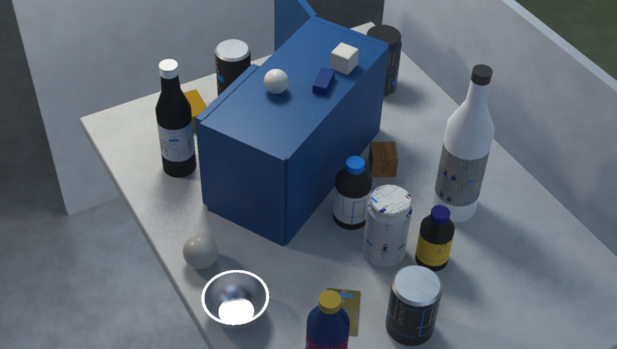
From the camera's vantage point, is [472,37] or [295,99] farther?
[472,37]

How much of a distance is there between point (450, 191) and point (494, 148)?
0.734ft

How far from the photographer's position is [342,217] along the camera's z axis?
1.454 metres

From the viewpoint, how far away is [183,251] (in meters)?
1.380

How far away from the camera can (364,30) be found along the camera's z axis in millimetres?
1868

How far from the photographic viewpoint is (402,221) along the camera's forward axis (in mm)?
1338

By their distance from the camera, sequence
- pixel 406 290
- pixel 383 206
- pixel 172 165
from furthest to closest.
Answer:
1. pixel 172 165
2. pixel 383 206
3. pixel 406 290

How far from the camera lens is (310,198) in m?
1.454

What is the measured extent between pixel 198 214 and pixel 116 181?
17.2 centimetres

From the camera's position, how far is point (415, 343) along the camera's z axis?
130.1 centimetres

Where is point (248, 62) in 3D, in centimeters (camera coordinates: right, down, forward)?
(-11.2, -21.0, 161.8)

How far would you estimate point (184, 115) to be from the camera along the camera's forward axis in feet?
4.767

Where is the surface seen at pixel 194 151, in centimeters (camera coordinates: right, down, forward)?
(-20.2, -4.1, 153.6)

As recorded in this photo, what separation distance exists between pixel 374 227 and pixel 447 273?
0.155m

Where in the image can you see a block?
[344, 58]

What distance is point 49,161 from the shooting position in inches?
95.69

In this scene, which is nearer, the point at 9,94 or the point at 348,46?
the point at 348,46

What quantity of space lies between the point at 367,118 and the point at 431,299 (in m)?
0.425
